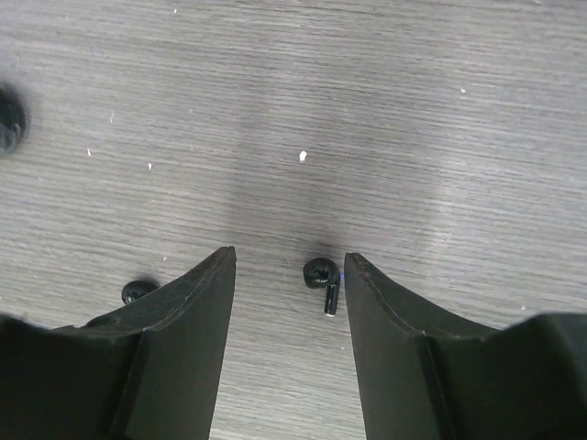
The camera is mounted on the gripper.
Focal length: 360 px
(1) Along the viewing direction, how far away is point (40,200)? Reply in plain English.
Solution: Looks like 19.5 cm.
(2) How far away from the viewer does point (227,75) sit? Reply in plain English.
Solution: That's 17.8 cm.
(3) how far away is point (291,177) from point (40,200)
Reply in plain English.
Solution: The distance is about 13.8 cm.
(4) Estimate how far from the lens point (51,150) is. Reply in plain English.
Solution: 19.1 cm or so.
(5) What's the distance between point (51,150) and point (341,186)? Reply in plain English.
Solution: Around 15.6 cm.
(6) What's the depth of point (140,211) in this frame? Reply in plain English.
Solution: The depth is 19.0 cm.
